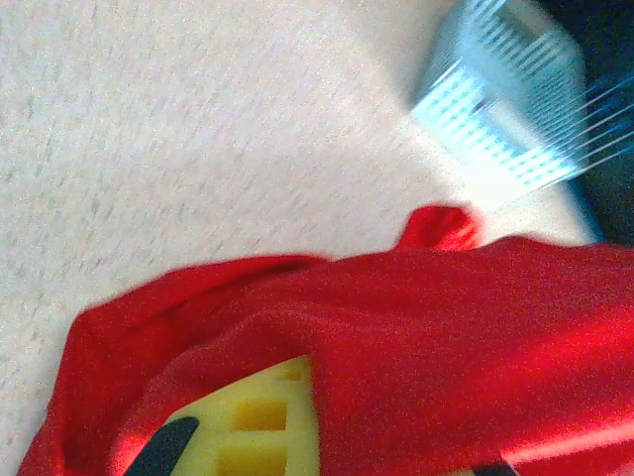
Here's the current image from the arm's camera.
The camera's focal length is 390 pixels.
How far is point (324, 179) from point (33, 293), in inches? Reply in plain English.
As the crow flies, point (324, 179) to point (33, 293) is 9.4in.
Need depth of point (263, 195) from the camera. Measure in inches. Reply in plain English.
From the viewpoint of this photo, point (263, 195) is 12.7in away.
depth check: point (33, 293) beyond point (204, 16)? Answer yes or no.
No.
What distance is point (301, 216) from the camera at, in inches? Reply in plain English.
The z-distance from the camera to point (301, 216) is 13.1in.
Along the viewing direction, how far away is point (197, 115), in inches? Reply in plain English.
Looking through the camera, point (197, 115) is about 12.5in away.
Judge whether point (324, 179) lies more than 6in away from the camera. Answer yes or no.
Yes.
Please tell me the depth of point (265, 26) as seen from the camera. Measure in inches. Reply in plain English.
The camera is separated from point (265, 26) by 15.8in.
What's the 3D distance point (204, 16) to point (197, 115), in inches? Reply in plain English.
The distance from point (204, 16) to point (197, 115) is 4.6in.
